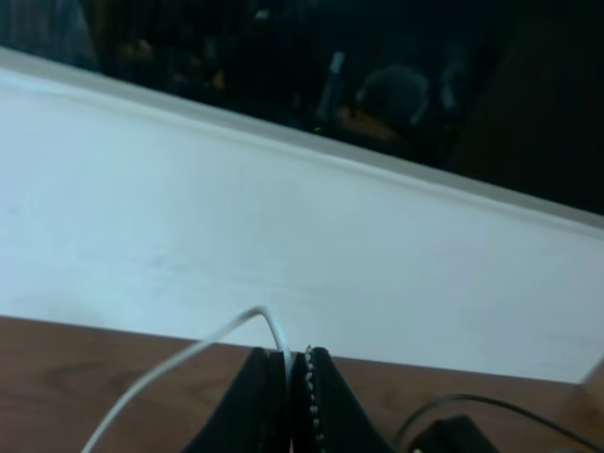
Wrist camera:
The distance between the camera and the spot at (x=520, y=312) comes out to 0.81 m.
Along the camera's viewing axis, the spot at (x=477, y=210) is 0.67 m out.
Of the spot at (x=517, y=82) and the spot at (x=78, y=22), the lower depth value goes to the spot at (x=78, y=22).
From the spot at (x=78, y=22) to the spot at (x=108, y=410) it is 0.49 m.
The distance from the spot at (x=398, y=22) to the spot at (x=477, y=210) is 0.34 m.
